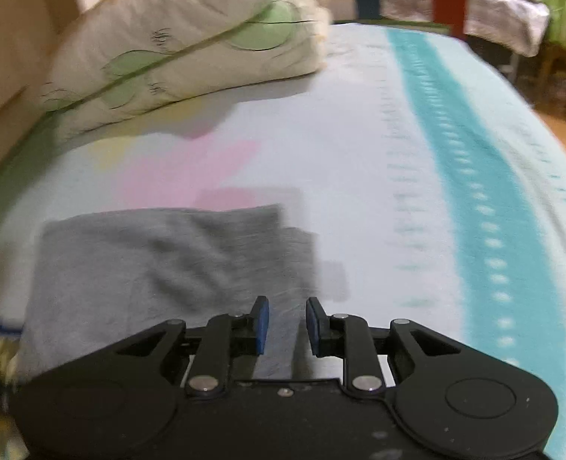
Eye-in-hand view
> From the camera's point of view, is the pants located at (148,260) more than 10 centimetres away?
yes
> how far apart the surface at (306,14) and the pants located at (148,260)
The distance of the surface at (306,14) from the pants located at (148,260) is about 43.5 centimetres.
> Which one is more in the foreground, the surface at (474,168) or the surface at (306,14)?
Of the surface at (474,168) and the surface at (306,14), the lower depth value goes to the surface at (474,168).
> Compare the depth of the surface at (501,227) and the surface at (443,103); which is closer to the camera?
Between the surface at (443,103) and the surface at (501,227), the nearer to the camera turns out to be the surface at (501,227).
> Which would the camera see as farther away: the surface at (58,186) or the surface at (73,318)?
Of the pair the surface at (58,186) and the surface at (73,318), the one farther out is the surface at (58,186).
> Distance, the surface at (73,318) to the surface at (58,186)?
The real-world distance between the surface at (73,318) and the surface at (58,186) is approximately 43.2 centimetres.
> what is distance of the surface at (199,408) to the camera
The distance between the lens and the surface at (199,408) is 4.7 centimetres.
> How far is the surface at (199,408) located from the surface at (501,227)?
The real-world distance between the surface at (199,408) and the surface at (501,227) is approximately 28.0 centimetres.
